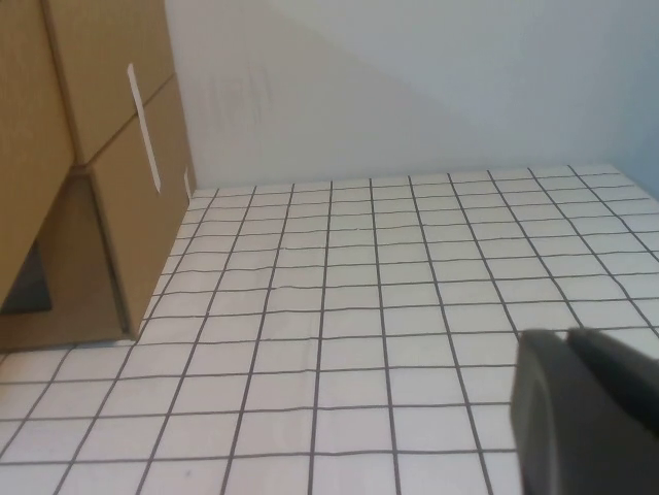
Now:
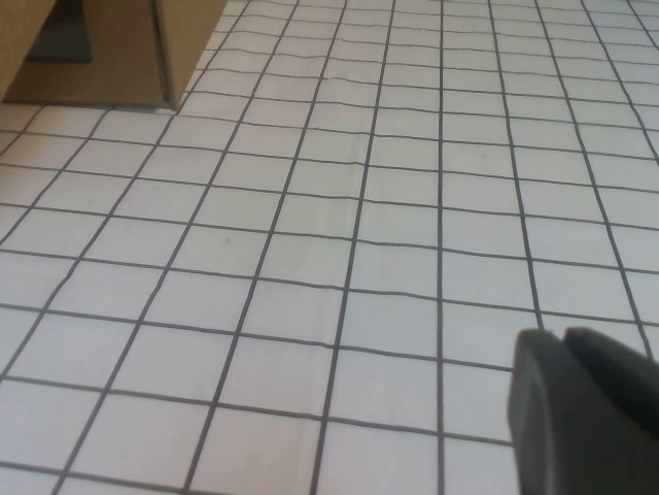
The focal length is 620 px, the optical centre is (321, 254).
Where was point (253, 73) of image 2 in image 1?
[207, 292]
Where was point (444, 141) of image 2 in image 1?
[387, 337]
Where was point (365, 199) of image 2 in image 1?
[319, 407]
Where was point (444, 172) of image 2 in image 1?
[390, 368]
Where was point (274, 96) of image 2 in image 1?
[227, 312]
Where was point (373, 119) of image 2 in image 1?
[320, 323]
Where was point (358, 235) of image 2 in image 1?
[316, 448]
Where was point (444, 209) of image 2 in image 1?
[394, 408]
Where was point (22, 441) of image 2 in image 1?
out of view
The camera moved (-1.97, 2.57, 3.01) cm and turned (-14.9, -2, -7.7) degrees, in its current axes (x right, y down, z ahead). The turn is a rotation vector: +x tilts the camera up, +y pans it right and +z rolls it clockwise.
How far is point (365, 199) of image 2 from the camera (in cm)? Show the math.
Match in image 1: (319, 407)
Lens distortion: small
Corrected for the turn = (319, 407) rotated by (14.9, 2, 7.7) degrees = (331, 243)
Parallax in y = 243 − 199 = 44 px
Pixels from centre = 243 − 254 = -11 px
Depth = (focal length × move down − pixels from centre × move ahead) / parallax = (620 × 2.57 − (-11) × 3.01) / 44 = (1593.4 − (-33.11)) / 44 = 1626.51 / 44 = 37.0 cm
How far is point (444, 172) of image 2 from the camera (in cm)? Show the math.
Match in image 1: (390, 368)
Lens distortion: small
Corrected for the turn = (390, 368) rotated by (14.9, 2, 7.7) degrees = (406, 216)
Parallax in y = 216 − 172 = 44 px
Pixels from centre = 216 − 254 = -38 px
Depth = (focal length × move down − pixels from centre × move ahead) / parallax = (620 × 2.57 − (-38) × 3.01) / 44 = (1593.4 − (-114.38)) / 44 = 1707.78 / 44 = 38.8 cm
